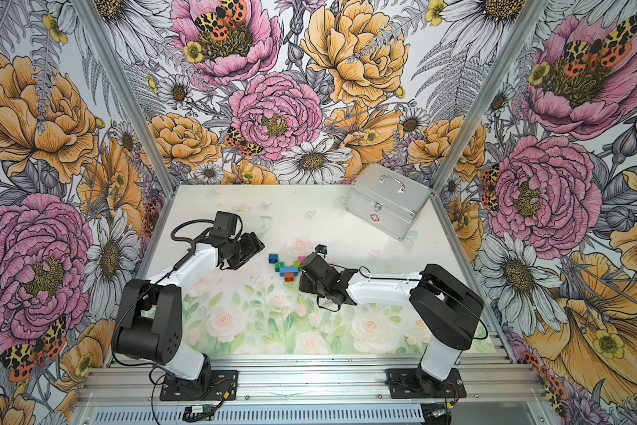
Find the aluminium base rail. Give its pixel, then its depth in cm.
(96, 377), 79.7 cm
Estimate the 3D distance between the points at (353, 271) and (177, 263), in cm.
39.8
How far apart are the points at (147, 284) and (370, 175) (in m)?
0.837
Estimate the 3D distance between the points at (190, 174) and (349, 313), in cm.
86.5
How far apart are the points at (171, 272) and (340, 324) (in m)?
0.560
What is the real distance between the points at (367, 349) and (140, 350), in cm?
62.0
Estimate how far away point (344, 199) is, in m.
1.204
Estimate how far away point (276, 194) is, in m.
1.227
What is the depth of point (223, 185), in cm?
127.1
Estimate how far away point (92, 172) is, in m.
0.787
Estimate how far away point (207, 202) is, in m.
1.196
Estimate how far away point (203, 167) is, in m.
1.194
